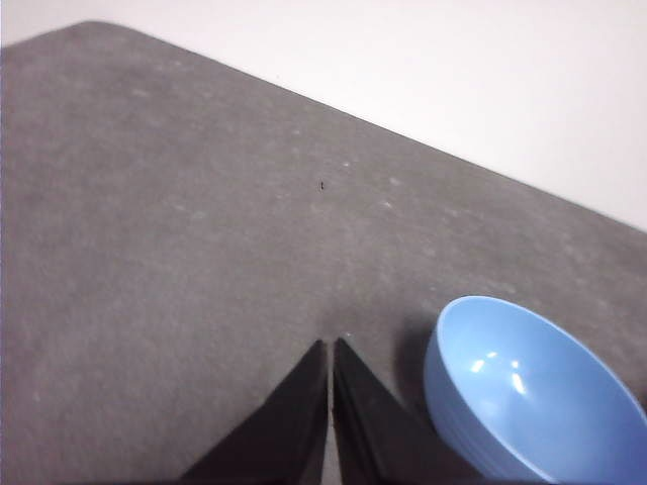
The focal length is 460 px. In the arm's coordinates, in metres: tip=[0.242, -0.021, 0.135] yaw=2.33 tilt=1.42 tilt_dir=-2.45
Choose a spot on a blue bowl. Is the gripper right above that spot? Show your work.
Blue bowl: at (532, 393)
Going straight down, the gripper lands: below the picture
Gap right in the picture: about 0.182 m
Gap up in the picture: about 0.124 m
Picture right, in the arm's axes = (cos(yaw), sin(yaw)) = (cos(2.33), sin(2.33)) = (-0.688, 0.725)
Picture up, in the arm's axes = (-sin(yaw), cos(yaw)) = (-0.725, -0.688)
Move = gap right * picture right + gap up * picture up = 0.182 * (-0.688, 0.725) + 0.124 * (-0.725, -0.688) = (-0.215, 0.047) m
Target = tip + move = (0.242, -0.021) + (-0.215, 0.047) = (0.027, 0.026) m
Distance to move = sqrt((-0.215)^2 + 0.047^2) = 0.220 m
Lined up (within 0.02 m)? 0.220 >= 0.02, so no
